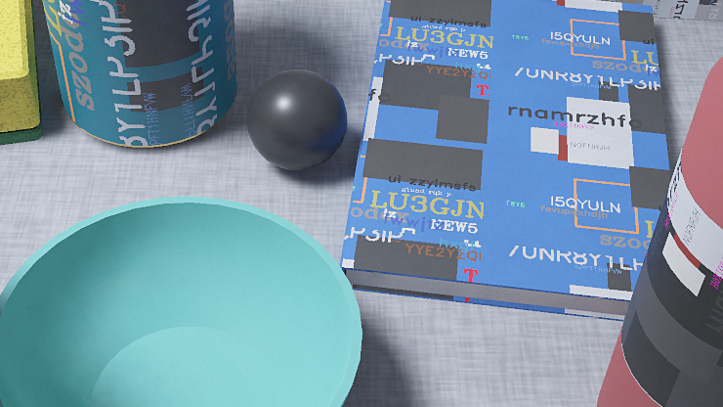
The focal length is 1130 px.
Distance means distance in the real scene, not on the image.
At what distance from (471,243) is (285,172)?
85mm

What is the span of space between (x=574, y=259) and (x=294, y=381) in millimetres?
113

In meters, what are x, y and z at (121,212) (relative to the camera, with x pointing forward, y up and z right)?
(0.377, -0.003, -0.081)

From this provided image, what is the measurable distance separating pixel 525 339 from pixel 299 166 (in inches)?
4.34

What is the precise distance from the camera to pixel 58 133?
0.464 m

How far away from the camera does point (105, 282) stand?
1.257 feet

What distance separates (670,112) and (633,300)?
0.566ft

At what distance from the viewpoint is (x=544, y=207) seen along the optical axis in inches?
16.87

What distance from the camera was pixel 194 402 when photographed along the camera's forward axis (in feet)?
1.216

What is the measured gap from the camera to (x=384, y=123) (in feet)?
1.502

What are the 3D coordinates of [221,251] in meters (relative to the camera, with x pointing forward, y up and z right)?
(0.390, -0.017, -0.049)

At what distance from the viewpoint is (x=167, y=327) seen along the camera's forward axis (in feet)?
1.282

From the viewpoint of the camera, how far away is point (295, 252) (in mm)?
377

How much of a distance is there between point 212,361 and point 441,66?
17.4cm

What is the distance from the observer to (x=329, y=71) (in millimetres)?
498

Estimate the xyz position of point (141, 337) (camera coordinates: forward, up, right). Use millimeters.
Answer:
(388, -46, -76)

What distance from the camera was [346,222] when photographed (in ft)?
1.429
